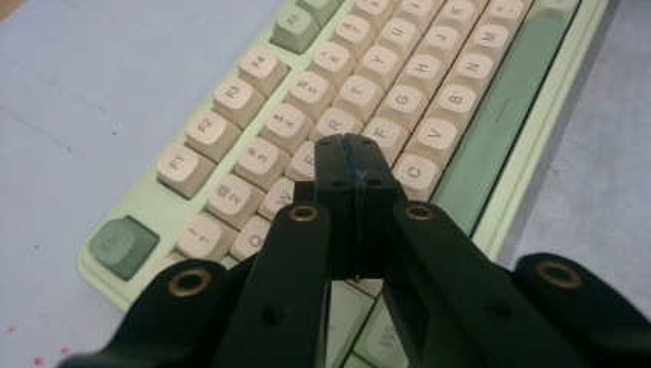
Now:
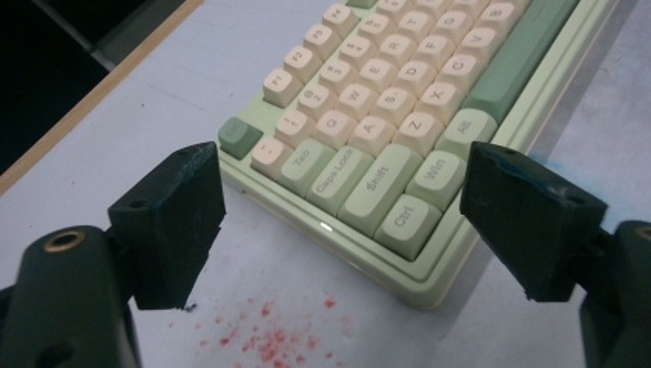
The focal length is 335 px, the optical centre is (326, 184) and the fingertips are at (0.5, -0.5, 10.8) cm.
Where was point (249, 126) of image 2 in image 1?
[138, 230]
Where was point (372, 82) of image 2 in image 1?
[305, 177]
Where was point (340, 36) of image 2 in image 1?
[263, 94]
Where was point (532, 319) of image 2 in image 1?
out of view
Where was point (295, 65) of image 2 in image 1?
[202, 139]
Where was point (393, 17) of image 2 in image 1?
[333, 80]
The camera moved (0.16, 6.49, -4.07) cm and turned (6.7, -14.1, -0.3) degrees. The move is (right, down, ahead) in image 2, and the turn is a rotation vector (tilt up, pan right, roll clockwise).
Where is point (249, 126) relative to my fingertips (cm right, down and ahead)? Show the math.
Match in image 1: (138, 230)
Lens distortion: small
Corrected for the turn = (138, 230) rotated by (-6.7, 14.1, 0.3) degrees = (232, 264)
Shift in y = 264 - 126 = 138 px
Pixels from centre = 264 - 184 = 80 px
Depth = (focal length × move down - pixels from centre × move ahead) / shift = (335 × 6.49 - 80 × (-4.07)) / 138 = (2174.15 - (-325.6)) / 138 = 2499.75 / 138 = 18.1 cm
Right of the camera = (x - centre x) × depth / focal length = (249 - 326) × 18.1 / 335 = -4.2 cm
Down from the camera = (y - centre y) × depth / focal length = (126 - 184) × 18.1 / 335 = -3.1 cm
Offset = (right, down, depth) - fingertips = (-4.2, -3.1, 18.1) - (0.5, -0.5, 10.8) = (-4.7, -2.6, 7.3) cm
Would closing now pinch that exact spot? no
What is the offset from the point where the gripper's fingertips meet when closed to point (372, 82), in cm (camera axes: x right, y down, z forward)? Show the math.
Match in image 1: (305, 177)
Lens distortion: small
Corrected for the turn = (305, 177) rotated by (-6.7, 14.1, 0.3) degrees = (388, 217)
Shift in y = 217 - 82 = 135 px
Pixels from centre = 217 - 184 = 33 px
Depth = (focal length × move down - pixels from centre × move ahead) / shift = (335 × 6.49 - 33 × (-4.07)) / 135 = (2174.15 - (-134.31)) / 135 = 2308.46 / 135 = 17.1 cm
Right of the camera = (x - centre x) × depth / focal length = (372 - 326) × 17.1 / 335 = 2.3 cm
Down from the camera = (y - centre y) × depth / focal length = (82 - 184) × 17.1 / 335 = -5.2 cm
Offset = (right, down, depth) - fingertips = (2.3, -5.2, 17.1) - (0.5, -0.5, 10.8) = (1.8, -4.7, 6.3) cm
Would closing now pinch that exact spot? no
